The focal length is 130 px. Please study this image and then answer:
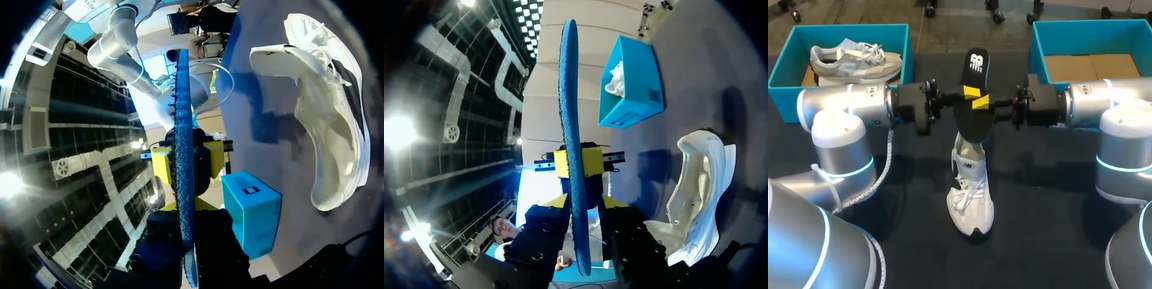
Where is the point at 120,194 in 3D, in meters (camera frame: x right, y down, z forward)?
(-2.940, 2.029, 4.402)

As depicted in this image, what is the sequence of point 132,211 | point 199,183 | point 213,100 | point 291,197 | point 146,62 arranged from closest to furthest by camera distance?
point 199,183 < point 291,197 < point 146,62 < point 213,100 < point 132,211

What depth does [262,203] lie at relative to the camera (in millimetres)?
311

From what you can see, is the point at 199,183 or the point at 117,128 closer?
the point at 199,183

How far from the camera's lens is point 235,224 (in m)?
0.617

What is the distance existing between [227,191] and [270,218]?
0.365 m

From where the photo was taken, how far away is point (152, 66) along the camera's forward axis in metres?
1.498

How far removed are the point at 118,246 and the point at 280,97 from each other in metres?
5.899

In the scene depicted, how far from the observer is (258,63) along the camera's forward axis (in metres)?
0.093

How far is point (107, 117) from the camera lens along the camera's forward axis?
448.4 cm

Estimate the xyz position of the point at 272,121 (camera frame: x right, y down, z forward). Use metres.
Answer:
(0.244, -0.069, 0.327)

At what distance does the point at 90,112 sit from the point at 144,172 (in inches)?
158.31

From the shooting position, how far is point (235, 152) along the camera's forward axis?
2.569 feet

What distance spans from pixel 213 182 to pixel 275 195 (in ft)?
8.104

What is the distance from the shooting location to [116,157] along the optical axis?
184.29 inches

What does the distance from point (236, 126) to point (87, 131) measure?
483.2 cm

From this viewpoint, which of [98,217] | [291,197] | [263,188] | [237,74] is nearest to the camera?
[291,197]

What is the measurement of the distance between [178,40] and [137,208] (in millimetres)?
6458

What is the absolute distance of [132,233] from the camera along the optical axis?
166.24 inches

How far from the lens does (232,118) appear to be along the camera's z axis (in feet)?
2.364

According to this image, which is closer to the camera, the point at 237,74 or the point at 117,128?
the point at 237,74

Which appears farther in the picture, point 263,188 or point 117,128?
point 117,128

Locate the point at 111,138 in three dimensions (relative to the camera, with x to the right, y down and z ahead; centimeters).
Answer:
(-335.6, -29.6, 455.0)
